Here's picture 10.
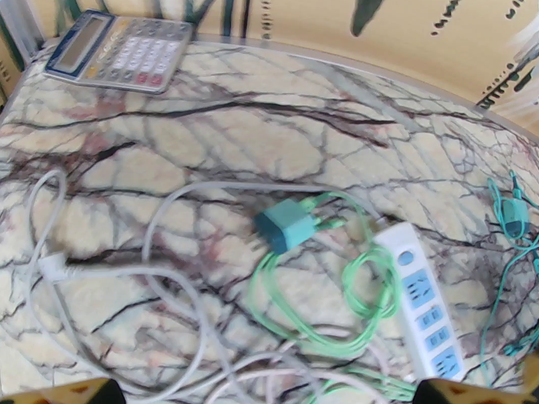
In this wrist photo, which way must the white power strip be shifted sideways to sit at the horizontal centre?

Left.

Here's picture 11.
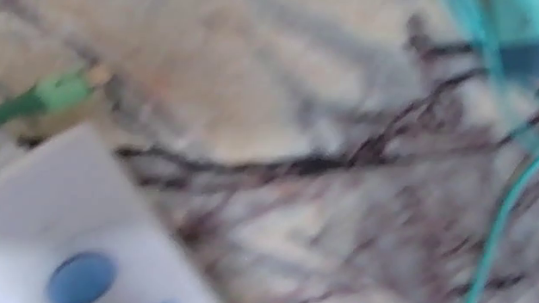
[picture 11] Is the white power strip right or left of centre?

Left.

